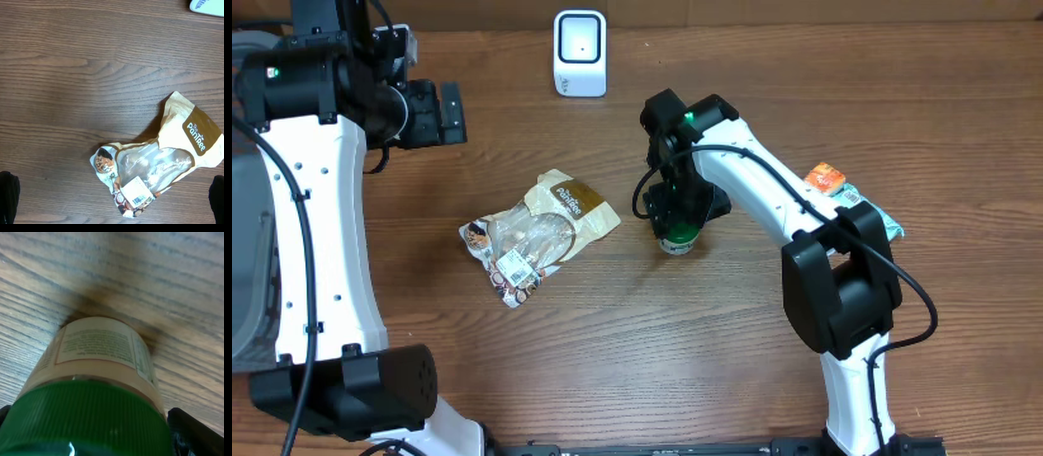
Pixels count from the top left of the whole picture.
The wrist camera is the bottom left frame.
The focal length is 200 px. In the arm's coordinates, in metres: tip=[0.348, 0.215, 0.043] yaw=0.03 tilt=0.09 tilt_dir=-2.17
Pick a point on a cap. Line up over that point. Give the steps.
Cap: pixel (81, 412)
Spot straight below the gripper: (101, 359)
Offset right in the image ≈ -0.003 m
Offset up in the image ≈ 0.030 m, ignoring height (the point only appears below the landing spot because of the viewpoint)
Image right, in the arm's axes = (cos(yaw), sin(yaw)) = (cos(0.03), sin(0.03)) = (1.000, 0.030)
Image up, in the arm's axes = (-sin(yaw), cos(yaw)) = (-0.030, 1.000)
Move = offset right · image right + offset up · image up = -0.003 · (1.000, 0.030) + 0.030 · (-0.030, 1.000) = (-0.004, 0.030) m
New position = tip + move = (0.348, 0.215) + (-0.004, 0.030) = (0.344, 0.245) m
Length of the move = √((-0.004)² + 0.030²) = 0.030 m
Lined up before the move (within 0.02 m)? 0.030 ≥ 0.02, so no
